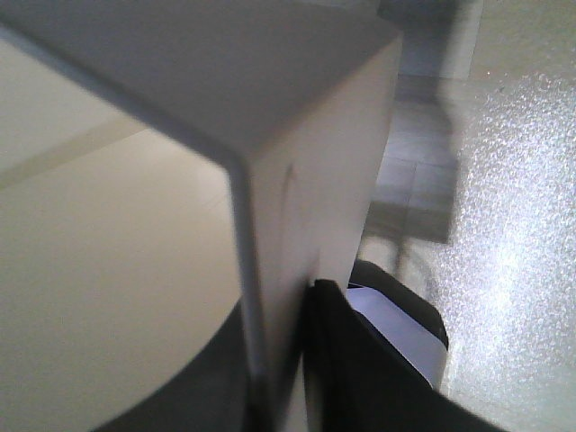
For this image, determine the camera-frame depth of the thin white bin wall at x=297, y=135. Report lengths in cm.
approximately 9.0 cm

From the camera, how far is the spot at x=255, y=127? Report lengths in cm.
approximately 8.0 cm

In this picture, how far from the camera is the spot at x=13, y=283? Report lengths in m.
approximately 0.265 m

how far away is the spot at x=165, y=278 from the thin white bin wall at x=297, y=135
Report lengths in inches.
approximately 10.4 in

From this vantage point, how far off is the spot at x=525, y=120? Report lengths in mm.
approximately 643 mm

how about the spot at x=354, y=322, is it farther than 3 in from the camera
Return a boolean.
true

